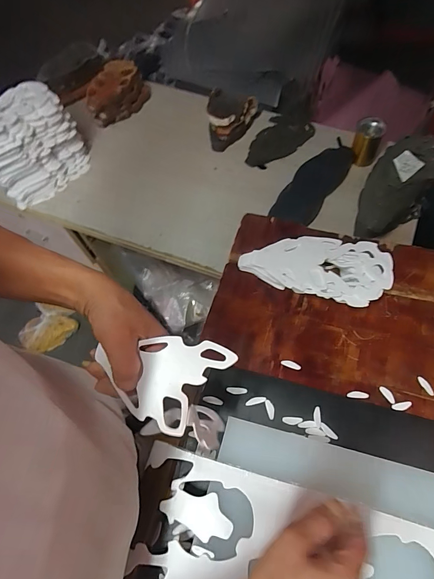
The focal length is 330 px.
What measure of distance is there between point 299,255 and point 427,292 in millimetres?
237

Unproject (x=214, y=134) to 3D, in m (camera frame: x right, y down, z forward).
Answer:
(-0.001, -0.422, 0.972)

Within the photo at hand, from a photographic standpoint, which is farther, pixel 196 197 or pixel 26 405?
pixel 196 197

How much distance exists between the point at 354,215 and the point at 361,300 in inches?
15.43

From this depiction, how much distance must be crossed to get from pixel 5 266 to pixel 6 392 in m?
0.179

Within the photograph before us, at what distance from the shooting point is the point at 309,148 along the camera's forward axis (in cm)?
93.9

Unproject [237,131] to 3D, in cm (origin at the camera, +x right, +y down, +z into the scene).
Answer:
(6.2, -43.1, 96.8)

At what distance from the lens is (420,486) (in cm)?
38.9

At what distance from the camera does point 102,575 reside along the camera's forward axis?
30.9cm

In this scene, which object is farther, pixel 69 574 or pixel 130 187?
pixel 130 187

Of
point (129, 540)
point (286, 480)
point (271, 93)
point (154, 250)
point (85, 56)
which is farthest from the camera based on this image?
point (271, 93)

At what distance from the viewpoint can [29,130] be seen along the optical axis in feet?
2.767

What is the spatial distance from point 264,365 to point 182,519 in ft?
0.798

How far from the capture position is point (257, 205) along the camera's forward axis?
88.0 cm

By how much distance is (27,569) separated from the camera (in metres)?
0.224

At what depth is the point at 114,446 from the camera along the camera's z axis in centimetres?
37.3

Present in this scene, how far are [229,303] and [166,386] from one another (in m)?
0.266

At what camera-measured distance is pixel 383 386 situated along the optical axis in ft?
1.600

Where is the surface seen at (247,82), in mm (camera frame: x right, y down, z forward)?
(136, -836, 1445)

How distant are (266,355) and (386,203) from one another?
417mm

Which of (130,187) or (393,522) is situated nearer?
(393,522)

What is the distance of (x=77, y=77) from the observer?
1.132m

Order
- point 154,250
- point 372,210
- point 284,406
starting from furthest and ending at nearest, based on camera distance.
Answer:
point 154,250, point 372,210, point 284,406
